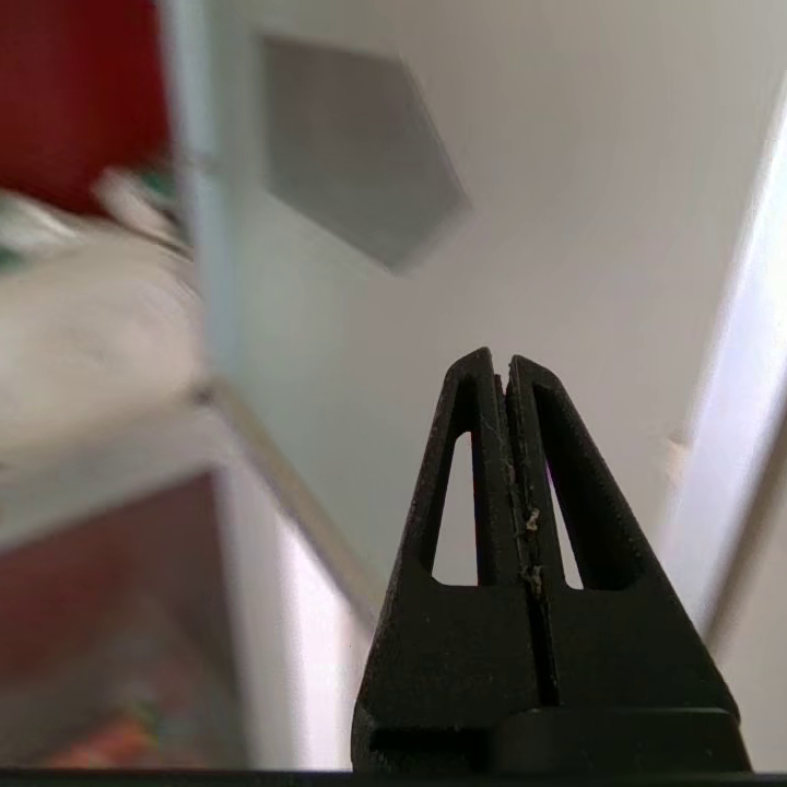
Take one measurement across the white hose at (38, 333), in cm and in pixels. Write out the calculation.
Physical span: about 17.7 cm
Edge pixels: (14, 267), (78, 439)
Span in pixels = sqrt((78 - 14)^2 + (439 - 267)^2) = 184 px
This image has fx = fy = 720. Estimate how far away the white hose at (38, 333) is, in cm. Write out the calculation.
Depth = focal length * physical span / span in pixels = 720 * 17.7 / 184 = 69.3 cm
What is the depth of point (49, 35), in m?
0.668
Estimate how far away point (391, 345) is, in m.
0.468
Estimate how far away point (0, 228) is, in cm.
62.3
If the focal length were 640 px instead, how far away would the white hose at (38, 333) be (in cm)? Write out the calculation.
Depth = focal length * physical span / span in pixels = 640 * 17.7 / 184 = 61.6 cm
